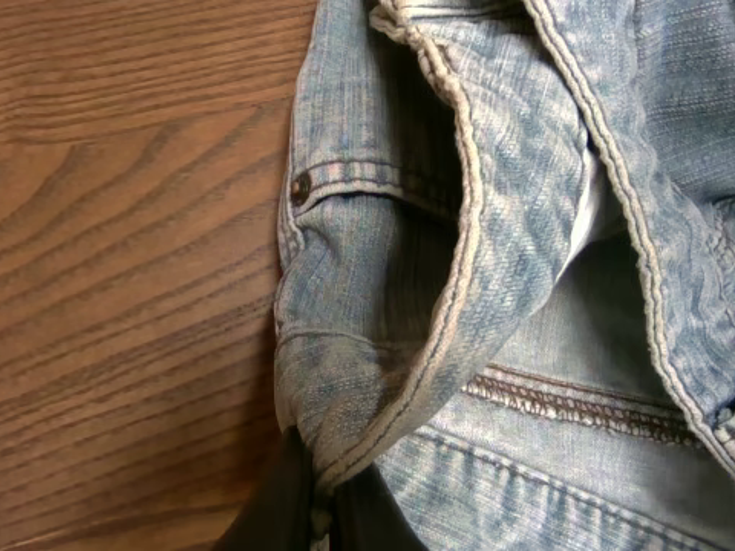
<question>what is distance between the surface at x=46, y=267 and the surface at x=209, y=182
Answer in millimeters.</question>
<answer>Best guess: 58 millimeters.</answer>
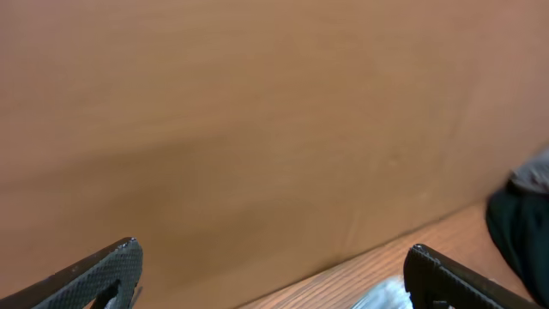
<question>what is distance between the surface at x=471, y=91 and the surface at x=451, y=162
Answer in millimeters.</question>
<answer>Best guess: 123 millimeters.</answer>
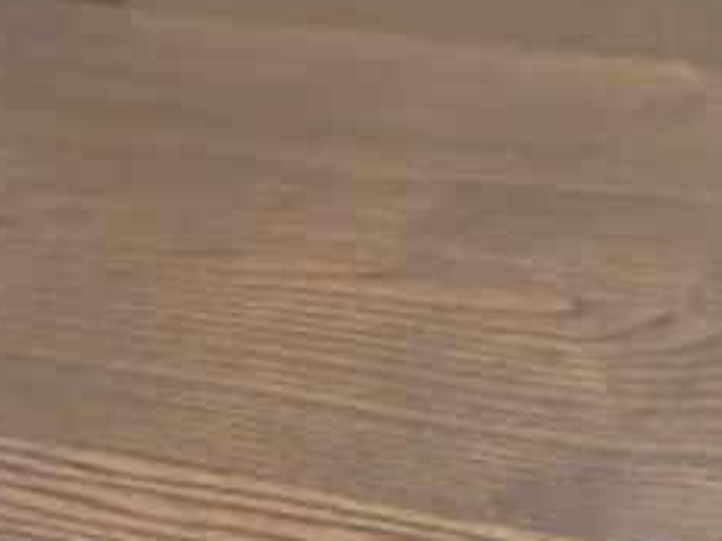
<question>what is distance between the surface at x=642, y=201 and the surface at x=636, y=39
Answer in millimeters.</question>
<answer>Best guess: 174 millimeters.</answer>
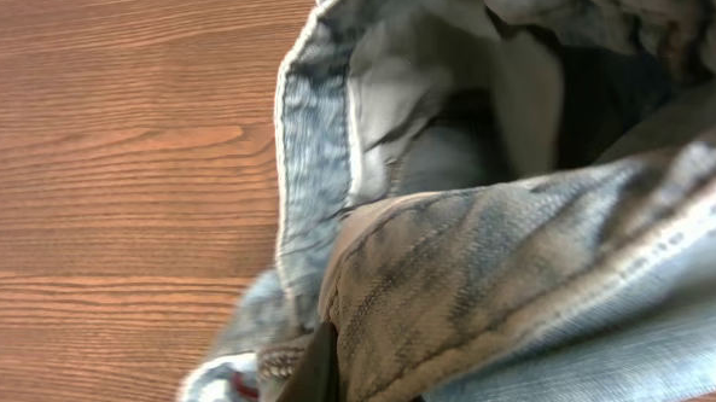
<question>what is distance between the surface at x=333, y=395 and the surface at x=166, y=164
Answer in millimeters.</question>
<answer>Best guess: 310 millimeters.</answer>
